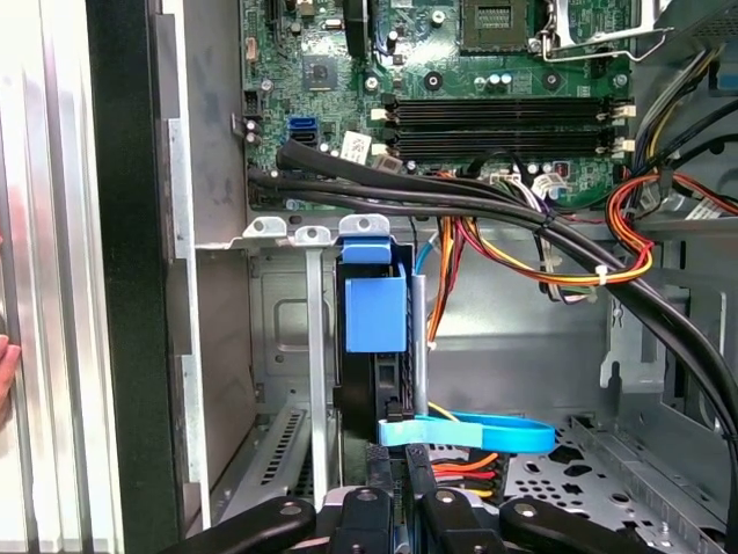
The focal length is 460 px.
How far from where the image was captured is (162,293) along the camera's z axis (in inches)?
5.62

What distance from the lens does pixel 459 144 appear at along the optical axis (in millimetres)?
287

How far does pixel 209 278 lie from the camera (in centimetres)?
23.4

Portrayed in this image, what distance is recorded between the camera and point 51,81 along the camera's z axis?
0.309m

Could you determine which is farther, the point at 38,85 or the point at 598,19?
the point at 38,85

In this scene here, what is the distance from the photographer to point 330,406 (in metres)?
0.170

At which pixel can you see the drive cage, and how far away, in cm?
(294, 237), 15.9 cm

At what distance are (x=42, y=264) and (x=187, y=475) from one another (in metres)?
0.248

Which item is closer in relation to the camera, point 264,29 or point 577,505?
point 577,505

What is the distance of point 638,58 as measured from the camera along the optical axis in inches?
11.13

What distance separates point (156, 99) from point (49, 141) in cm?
23.3

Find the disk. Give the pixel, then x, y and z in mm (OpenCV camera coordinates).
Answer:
(375, 318), at (2, 14, 160)

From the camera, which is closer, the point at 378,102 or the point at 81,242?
the point at 378,102

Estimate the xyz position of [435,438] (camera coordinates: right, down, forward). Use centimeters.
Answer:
(2.2, 5.5, 15.5)

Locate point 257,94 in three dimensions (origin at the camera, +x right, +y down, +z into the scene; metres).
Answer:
(-0.068, -0.112, 0.281)

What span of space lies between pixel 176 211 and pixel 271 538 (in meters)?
0.101

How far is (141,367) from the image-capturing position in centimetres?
14.4

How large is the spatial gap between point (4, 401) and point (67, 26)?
25.8 centimetres

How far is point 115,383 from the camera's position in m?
0.145
